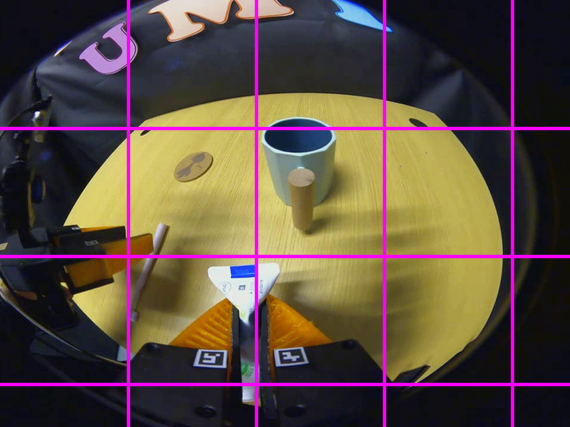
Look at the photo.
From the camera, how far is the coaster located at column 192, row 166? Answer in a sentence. It's about 34.6cm away.
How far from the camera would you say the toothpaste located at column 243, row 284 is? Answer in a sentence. I'd estimate 11.9cm.
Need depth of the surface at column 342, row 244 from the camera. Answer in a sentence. That's 24.1cm.
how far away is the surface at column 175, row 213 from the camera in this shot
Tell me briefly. Approximately 29.1cm.
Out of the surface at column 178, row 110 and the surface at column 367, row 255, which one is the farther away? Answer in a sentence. The farther one is the surface at column 178, row 110.
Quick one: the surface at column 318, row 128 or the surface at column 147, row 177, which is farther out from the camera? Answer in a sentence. It would be the surface at column 147, row 177.
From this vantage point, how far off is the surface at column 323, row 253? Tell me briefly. 23.7cm or so.
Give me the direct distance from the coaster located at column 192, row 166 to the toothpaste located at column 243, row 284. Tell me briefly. Looks like 32.4cm.
